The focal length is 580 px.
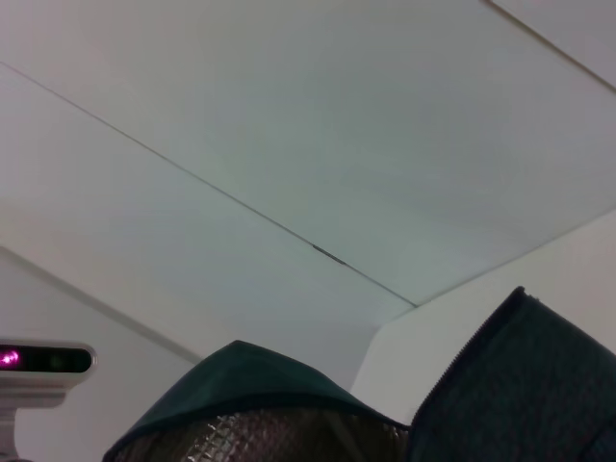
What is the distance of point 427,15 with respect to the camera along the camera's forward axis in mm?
396

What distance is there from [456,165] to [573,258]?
12.3 centimetres

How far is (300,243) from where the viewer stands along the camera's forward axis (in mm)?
701

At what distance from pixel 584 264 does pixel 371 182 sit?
19.8 cm

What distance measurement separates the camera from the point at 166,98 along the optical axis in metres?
0.578

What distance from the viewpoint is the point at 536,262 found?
0.535m

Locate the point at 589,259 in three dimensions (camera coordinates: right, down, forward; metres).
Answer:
(0.218, 0.021, 0.466)

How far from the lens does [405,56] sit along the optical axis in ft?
1.406

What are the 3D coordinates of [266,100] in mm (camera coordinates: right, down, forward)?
(-43, -119, 523)

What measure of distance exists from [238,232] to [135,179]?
0.144 metres

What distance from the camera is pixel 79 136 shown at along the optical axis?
702 mm

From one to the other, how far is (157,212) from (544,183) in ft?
1.641

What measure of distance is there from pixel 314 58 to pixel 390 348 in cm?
40.4

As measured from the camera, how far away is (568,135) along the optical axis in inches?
16.86

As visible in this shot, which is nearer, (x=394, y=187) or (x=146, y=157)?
(x=394, y=187)

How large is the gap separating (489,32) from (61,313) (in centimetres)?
127.4

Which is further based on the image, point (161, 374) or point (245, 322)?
point (161, 374)

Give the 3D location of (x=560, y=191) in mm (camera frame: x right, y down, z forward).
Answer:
(198, -34, 474)

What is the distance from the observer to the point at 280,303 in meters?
0.863

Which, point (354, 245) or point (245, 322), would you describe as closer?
point (354, 245)

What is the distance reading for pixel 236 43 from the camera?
0.483m

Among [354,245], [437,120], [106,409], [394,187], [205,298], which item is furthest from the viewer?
[106,409]

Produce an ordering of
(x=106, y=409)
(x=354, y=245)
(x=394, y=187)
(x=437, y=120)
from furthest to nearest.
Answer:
(x=106, y=409), (x=354, y=245), (x=394, y=187), (x=437, y=120)
